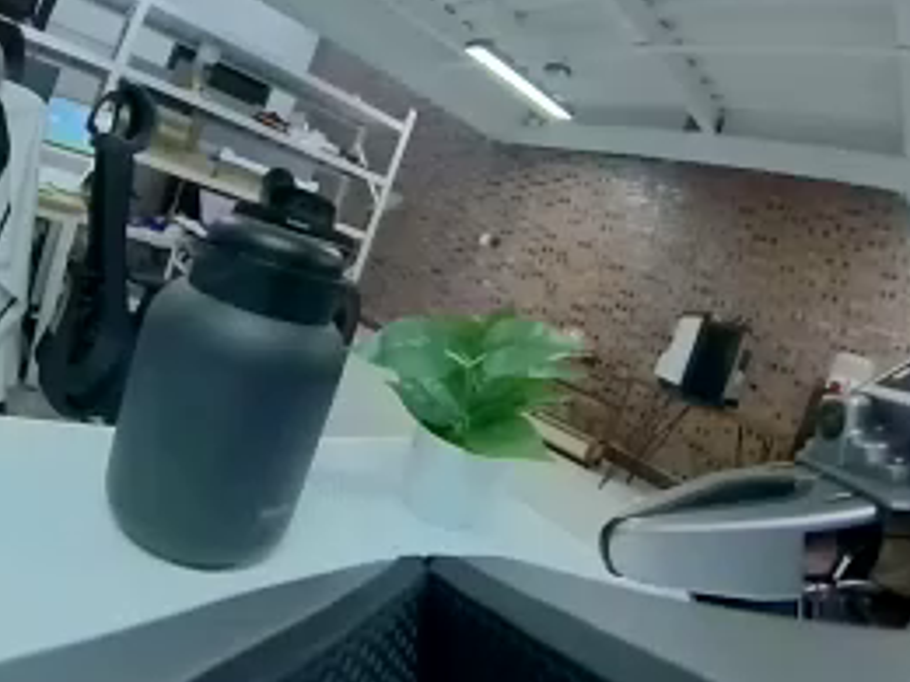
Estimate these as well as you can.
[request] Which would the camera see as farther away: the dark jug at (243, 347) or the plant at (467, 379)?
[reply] It's the plant.
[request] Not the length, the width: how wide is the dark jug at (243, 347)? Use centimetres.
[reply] Somewhere near 12.4 cm.
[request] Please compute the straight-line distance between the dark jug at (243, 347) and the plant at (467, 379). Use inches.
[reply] Around 9.8 in.
